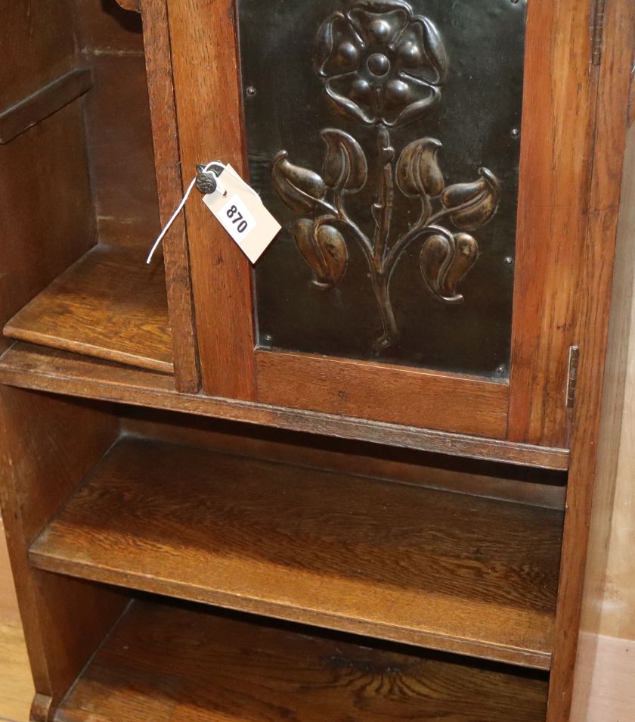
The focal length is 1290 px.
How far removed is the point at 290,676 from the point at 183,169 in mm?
758

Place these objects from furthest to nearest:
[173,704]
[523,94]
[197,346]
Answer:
1. [173,704]
2. [197,346]
3. [523,94]

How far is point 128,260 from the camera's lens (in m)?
1.57

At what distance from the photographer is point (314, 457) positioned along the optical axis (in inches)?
66.5

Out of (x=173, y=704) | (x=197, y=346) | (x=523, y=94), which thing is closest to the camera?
(x=523, y=94)

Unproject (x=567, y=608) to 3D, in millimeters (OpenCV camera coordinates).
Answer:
(257, 255, 1321)

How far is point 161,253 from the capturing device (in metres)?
1.57

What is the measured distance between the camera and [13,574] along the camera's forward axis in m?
1.61

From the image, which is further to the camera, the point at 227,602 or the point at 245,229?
the point at 227,602

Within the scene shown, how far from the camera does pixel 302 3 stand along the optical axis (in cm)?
111

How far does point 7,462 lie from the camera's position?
1484mm

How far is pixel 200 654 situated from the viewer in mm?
1726

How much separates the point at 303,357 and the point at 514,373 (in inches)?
8.3

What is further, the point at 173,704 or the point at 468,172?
the point at 173,704

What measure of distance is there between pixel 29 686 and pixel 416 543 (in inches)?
27.0

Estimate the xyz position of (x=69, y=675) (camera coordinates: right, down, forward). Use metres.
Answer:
(-0.32, 0.41, 1.67)

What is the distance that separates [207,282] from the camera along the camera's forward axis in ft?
4.16

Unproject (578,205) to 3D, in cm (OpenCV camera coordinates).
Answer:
(22, -13, 111)

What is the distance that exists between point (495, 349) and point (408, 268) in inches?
4.4

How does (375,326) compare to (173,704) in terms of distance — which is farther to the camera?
(173,704)

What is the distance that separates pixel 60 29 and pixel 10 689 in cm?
95

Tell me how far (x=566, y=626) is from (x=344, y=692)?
0.42 m

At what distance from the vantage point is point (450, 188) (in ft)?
3.74
